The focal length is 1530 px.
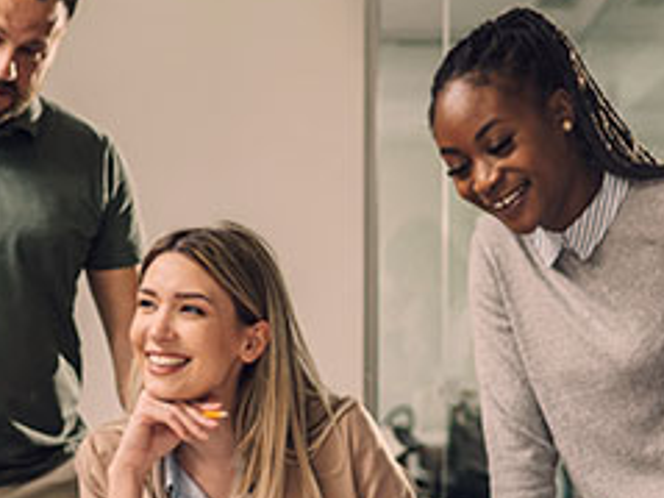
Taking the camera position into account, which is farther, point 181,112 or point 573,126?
point 181,112

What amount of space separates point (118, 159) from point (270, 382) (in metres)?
0.92

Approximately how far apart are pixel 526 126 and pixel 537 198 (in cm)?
12

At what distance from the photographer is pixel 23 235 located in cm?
275

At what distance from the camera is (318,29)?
3.89 m

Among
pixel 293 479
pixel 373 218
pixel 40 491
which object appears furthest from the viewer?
pixel 373 218

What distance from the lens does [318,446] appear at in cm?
214

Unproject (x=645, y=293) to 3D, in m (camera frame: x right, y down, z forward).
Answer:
(0.42, 0.06, 2.15)

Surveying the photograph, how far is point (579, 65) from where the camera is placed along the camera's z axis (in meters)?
2.37

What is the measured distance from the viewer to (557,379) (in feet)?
7.22

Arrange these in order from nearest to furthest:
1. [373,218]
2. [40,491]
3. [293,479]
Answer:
[293,479], [40,491], [373,218]

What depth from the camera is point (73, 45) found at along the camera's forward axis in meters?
3.87

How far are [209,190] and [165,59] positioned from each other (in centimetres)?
35

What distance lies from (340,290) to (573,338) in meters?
1.61

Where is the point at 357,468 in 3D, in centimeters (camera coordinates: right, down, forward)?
(3, 31, 214)

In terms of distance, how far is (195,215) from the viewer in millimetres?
3846

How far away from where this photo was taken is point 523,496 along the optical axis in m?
2.21

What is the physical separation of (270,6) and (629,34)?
34.5 inches

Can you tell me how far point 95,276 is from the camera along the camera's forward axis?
290 cm

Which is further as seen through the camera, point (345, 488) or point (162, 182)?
point (162, 182)

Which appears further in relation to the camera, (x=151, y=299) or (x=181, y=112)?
(x=181, y=112)

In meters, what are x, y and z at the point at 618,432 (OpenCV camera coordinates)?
(0.39, 0.25, 2.15)

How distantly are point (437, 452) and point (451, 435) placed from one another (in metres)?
0.05
